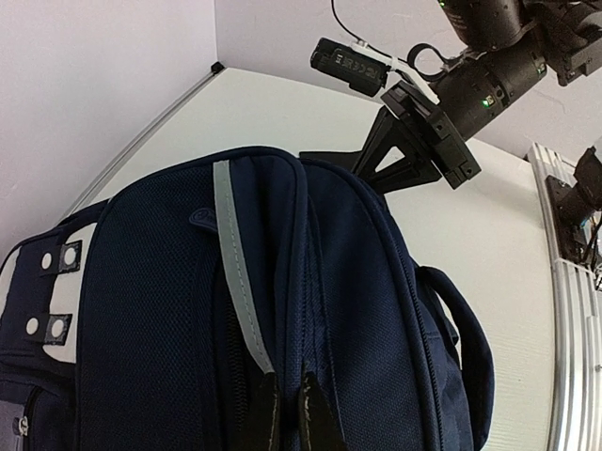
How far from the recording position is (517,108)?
0.51 metres

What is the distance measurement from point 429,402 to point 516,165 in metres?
0.62

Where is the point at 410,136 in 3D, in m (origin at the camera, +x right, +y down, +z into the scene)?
(0.089, -0.063, 0.226)

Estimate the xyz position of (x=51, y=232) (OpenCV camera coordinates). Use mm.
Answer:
(-330, 18, 352)

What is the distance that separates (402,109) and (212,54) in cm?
59.8

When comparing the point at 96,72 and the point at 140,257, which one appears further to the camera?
the point at 96,72

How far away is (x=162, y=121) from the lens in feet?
1.80

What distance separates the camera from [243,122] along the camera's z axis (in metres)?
0.54

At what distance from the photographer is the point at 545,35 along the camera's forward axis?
0.16 meters

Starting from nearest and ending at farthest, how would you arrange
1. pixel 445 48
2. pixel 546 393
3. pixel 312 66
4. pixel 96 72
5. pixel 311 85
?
pixel 312 66
pixel 546 393
pixel 96 72
pixel 445 48
pixel 311 85

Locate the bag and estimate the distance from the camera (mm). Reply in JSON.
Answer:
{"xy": [168, 309], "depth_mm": 139}

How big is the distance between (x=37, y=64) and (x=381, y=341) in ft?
1.53

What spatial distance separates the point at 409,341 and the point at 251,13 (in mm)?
686

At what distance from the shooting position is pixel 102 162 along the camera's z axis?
1.551ft

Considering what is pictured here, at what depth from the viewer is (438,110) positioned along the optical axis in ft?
0.62

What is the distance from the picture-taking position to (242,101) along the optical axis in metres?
0.58

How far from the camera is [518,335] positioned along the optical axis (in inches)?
12.84
